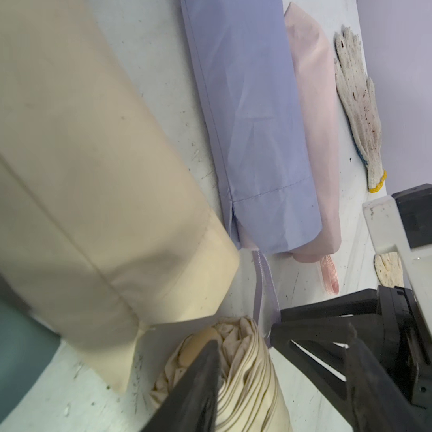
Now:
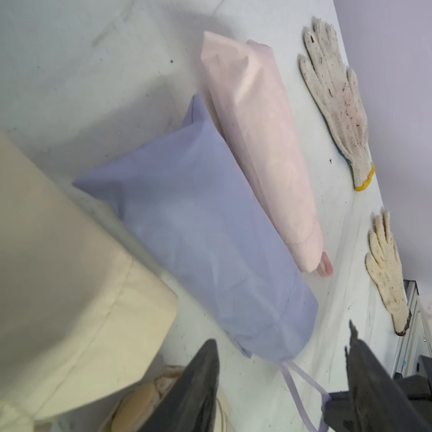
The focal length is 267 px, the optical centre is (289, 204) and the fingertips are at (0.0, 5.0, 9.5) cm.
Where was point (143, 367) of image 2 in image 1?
[217, 302]
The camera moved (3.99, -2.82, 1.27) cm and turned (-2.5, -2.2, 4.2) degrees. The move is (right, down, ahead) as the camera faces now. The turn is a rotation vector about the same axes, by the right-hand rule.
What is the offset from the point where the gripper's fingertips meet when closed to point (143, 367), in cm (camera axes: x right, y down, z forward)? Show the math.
Match in image 1: (217, 302)
Lens distortion: small
Corrected for the turn = (217, 302) rotated by (2.5, 2.2, -4.2) degrees = (236, 293)
Parallax in x = 236 - 143 = 93 px
Pixels from centre = 236 - 289 = -53 px
Depth = (focal length × move right - pixels from centre × move ahead) / parallax = (267 × 3.99 - (-53) × 1.27) / 93 = (1065.33 - (-67.31)) / 93 = 1132.64 / 93 = 12.2 cm
Right of the camera ≈ -6.6 cm
Down from the camera ≈ 6.9 cm
From the fingertips = (right, down, depth) - fingertips = (-6.6, 6.9, 12.2) - (0.0, 5.0, 9.5) = (-6.6, 1.9, 2.7) cm
Is that point where the fingertips would close? no
